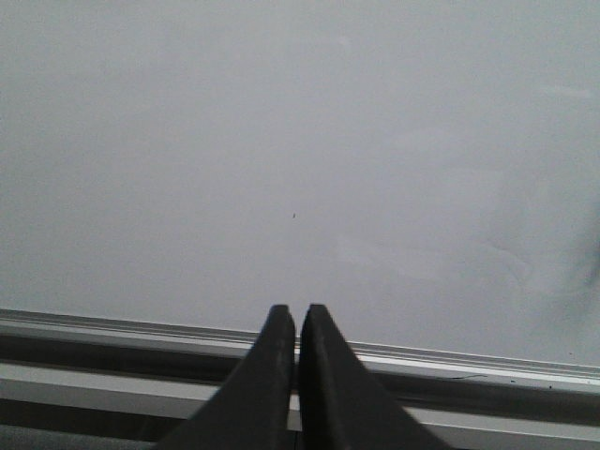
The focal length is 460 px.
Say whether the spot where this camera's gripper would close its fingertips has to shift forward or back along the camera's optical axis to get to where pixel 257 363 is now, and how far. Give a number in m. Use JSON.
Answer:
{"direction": "back", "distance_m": 0.033}

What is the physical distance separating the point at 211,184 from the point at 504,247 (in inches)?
7.11

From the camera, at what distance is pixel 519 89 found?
0.824 feet

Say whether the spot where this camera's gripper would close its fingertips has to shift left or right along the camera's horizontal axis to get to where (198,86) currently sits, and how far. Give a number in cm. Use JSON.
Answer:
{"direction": "left", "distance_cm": 5.7}

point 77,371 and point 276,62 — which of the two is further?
point 77,371

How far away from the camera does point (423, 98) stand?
256mm

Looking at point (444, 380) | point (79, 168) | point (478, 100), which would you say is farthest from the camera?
point (444, 380)

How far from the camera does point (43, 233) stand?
0.30 meters

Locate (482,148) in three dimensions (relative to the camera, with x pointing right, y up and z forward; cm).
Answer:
(10.2, 3.3, 26.2)

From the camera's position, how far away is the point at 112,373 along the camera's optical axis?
1.054 ft

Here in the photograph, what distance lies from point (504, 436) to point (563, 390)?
5.0 cm

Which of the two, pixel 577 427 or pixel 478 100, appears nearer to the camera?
pixel 478 100

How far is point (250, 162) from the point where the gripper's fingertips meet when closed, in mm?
171

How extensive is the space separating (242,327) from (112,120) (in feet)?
0.51

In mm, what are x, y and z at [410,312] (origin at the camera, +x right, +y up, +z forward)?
(70, -68, 298)

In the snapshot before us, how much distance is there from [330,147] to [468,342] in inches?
6.19

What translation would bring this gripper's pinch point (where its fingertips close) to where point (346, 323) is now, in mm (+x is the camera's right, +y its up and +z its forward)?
(30, -44, 188)

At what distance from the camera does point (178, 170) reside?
0.913ft

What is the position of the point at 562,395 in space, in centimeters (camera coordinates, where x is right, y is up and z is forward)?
(17.7, -12.7, 31.4)

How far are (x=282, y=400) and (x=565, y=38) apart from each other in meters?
0.25

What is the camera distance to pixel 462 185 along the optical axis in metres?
0.27

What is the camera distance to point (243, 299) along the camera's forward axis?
0.30 m

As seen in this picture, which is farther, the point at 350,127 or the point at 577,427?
the point at 577,427

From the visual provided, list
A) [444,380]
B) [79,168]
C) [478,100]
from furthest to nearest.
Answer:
1. [444,380]
2. [79,168]
3. [478,100]

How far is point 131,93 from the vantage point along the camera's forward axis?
0.27 meters

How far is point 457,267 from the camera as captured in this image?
286 mm

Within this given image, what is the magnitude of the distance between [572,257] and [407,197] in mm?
106
